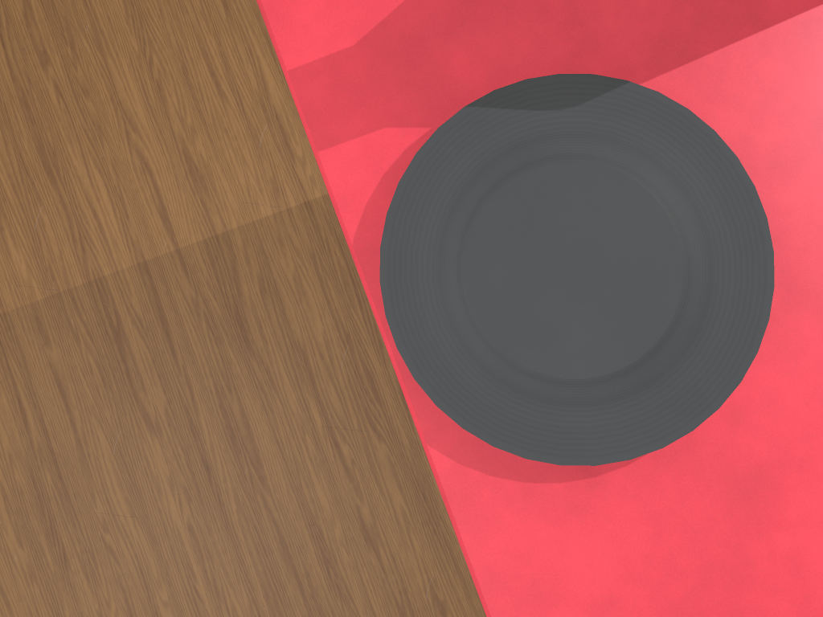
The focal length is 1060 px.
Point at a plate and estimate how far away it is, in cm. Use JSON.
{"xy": [577, 269], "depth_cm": 49.6}
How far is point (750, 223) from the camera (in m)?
0.489
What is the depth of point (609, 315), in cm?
49.4
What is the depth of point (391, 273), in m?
0.485
